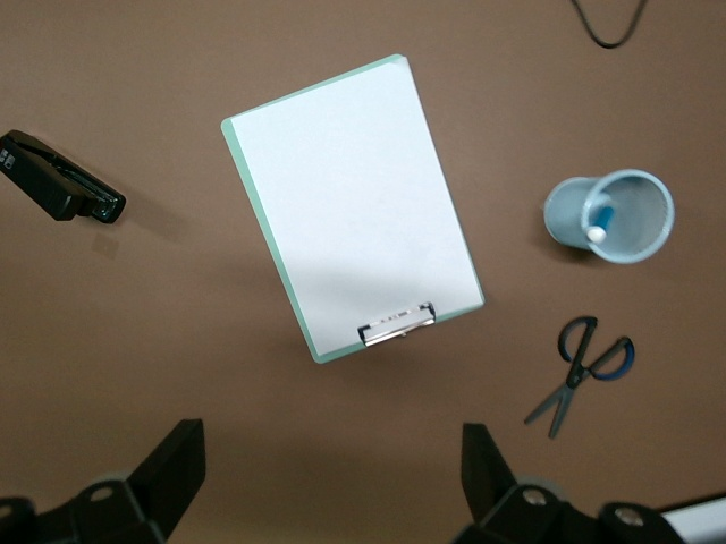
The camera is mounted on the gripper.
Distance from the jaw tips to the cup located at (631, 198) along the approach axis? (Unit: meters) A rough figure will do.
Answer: Looks like 0.31 m.
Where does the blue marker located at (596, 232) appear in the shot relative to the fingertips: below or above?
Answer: In the shot, the blue marker located at (596, 232) is above the fingertips.
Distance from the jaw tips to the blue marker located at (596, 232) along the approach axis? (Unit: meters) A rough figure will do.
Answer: Looks like 0.25 m.
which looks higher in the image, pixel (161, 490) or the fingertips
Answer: In the image, the fingertips appear higher than pixel (161, 490).
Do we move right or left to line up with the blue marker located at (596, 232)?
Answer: Right, judging by the image.
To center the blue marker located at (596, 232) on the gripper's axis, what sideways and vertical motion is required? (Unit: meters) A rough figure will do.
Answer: Go 0.23 m right and 0.07 m up.
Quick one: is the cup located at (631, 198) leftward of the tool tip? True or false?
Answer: False.
